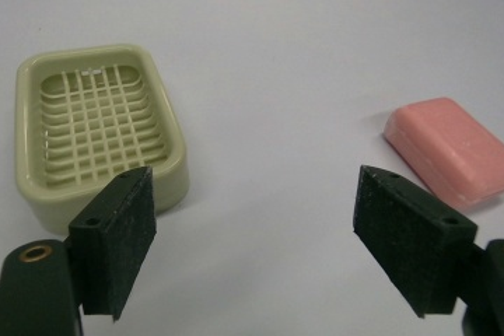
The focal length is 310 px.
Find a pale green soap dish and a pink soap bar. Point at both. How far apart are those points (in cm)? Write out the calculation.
Pale green soap dish: at (97, 125), depth ≈ 19.4 cm
Pink soap bar: at (462, 161), depth ≈ 18.6 cm
Gap in the image plane ≈ 22.9 cm
Depth gap = 19.4 − 18.6 = 0.8 cm
Straight-line distance = √(gap in the image plane² + depth gap²) = √(22.9² + 0.8²) = 22.9 cm
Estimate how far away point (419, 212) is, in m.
0.072
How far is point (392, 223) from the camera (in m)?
0.081
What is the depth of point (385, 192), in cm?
8.3
